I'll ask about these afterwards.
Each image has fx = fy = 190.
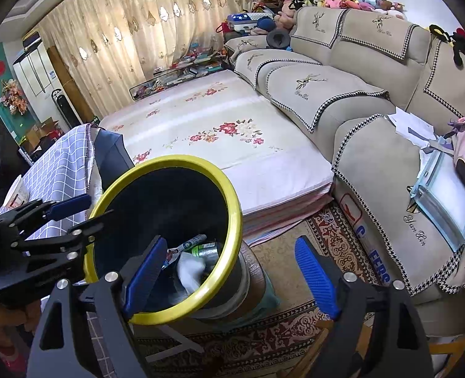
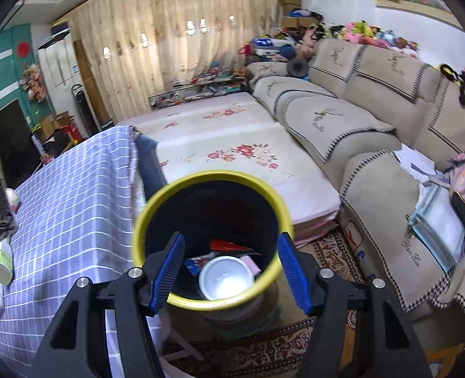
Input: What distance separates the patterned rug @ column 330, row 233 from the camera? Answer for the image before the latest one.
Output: Around 79.9 centimetres.
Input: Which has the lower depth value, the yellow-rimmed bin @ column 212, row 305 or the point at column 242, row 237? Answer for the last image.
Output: The yellow-rimmed bin @ column 212, row 305.
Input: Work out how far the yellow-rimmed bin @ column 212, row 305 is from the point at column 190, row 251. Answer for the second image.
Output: Around 23.1 centimetres.
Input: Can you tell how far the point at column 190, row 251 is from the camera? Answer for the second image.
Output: Around 39.6 centimetres.
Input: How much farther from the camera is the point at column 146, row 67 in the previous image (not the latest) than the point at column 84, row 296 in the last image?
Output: 198.9 centimetres.
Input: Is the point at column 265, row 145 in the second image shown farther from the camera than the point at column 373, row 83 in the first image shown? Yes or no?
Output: Yes.
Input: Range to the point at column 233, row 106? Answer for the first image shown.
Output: Around 130.1 centimetres.
